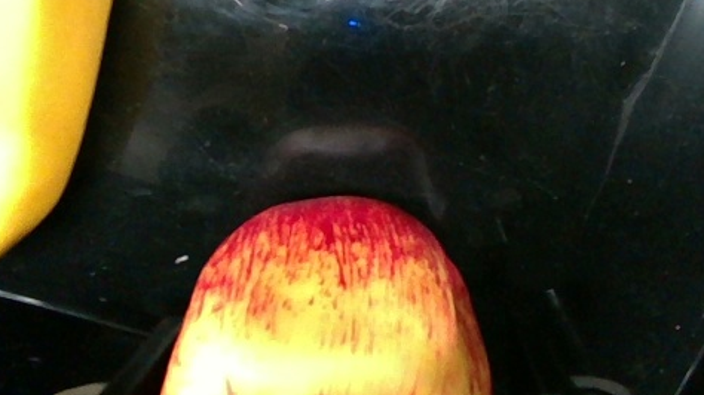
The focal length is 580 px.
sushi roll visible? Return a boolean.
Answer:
False
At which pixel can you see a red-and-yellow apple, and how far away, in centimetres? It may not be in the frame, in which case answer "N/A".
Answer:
[323, 340], 10.0 cm
